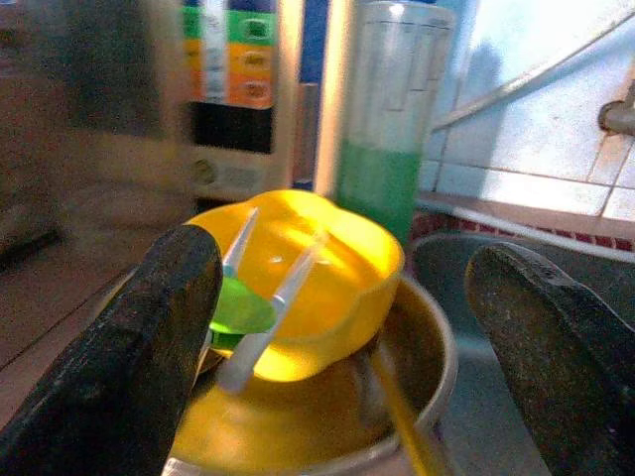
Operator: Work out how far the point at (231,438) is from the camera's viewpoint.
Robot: Approximately 15.9cm.
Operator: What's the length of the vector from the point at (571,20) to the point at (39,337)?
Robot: Approximately 50.0cm.
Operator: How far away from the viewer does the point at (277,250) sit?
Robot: Approximately 23.7cm.
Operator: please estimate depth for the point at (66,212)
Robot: Approximately 26.5cm.
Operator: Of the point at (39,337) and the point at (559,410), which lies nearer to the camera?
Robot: The point at (559,410).
